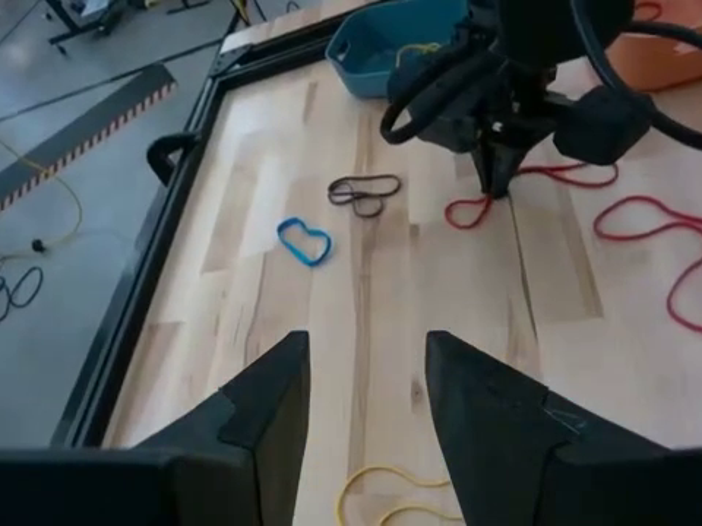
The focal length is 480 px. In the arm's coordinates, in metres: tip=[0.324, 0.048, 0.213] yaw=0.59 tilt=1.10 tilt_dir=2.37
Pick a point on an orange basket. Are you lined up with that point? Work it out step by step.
Orange basket: pixel (658, 63)
Where the gripper would land if it went straight down: below the picture
Gap right in the picture ~ 0.209 m
Gap up in the picture ~ 0.315 m
Picture right, in the arm's axes = (cos(yaw), sin(yaw)) = (cos(0.59), sin(0.59)) = (0.831, 0.556)
Picture up, in the arm's axes = (-sin(yaw), cos(yaw)) = (-0.556, 0.831)
Move = gap right * picture right + gap up * picture up = 0.209 * (0.831, 0.556) + 0.315 * (-0.556, 0.831) = (-0.001, 0.378) m
New position = tip + move = (0.324, 0.048) + (-0.001, 0.378) = (0.323, 0.426) m
Length of the move = sqrt((-0.001)**2 + 0.378**2) = 0.378 m
Lined up (within 0.02 m)? 0.378 >= 0.02, so no
